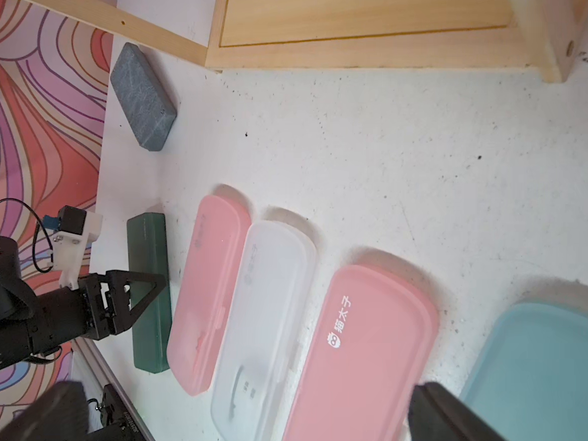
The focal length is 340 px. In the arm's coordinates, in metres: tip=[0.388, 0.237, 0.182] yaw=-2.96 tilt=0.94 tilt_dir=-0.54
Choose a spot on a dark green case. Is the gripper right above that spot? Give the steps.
Dark green case: pixel (147, 226)
Going straight down, the gripper lands at: (447, 317)
Offset right in the image ≈ -0.364 m
Offset up in the image ≈ 0.066 m
Image right, in the arm's axes = (cos(yaw), sin(yaw)) = (cos(-2.96), sin(-2.96)) = (-0.984, -0.181)
Image up, in the arm's axes = (-sin(yaw), cos(yaw)) = (0.181, -0.984)
Move = offset right · image right + offset up · image up = -0.364 · (-0.984, -0.181) + 0.066 · (0.181, -0.984) = (0.370, 0.001) m
Goal = tip + move = (0.388, 0.237) + (0.370, 0.001) = (0.758, 0.238) m
Length of the move = √(0.370² + 0.001²) = 0.370 m
Lined up (within 0.02 m)? 0.370 ≥ 0.02, so no
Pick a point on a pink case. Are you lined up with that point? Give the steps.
Pink case: pixel (224, 221)
Going straight down, the gripper lands at: (447, 317)
Offset right in the image ≈ -0.214 m
Offset up in the image ≈ 0.066 m
Image right, in the arm's axes = (cos(yaw), sin(yaw)) = (cos(-2.96), sin(-2.96)) = (-0.984, -0.181)
Image up, in the arm's axes = (-sin(yaw), cos(yaw)) = (0.181, -0.984)
Move = offset right · image right + offset up · image up = -0.214 · (-0.984, -0.181) + 0.066 · (0.181, -0.984) = (0.223, -0.026) m
Goal = tip + move = (0.388, 0.237) + (0.223, -0.026) = (0.611, 0.211) m
Length of the move = √(0.223² + (-0.026)²) = 0.225 m
Lined up (within 0.02 m)? 0.225 ≥ 0.02, so no
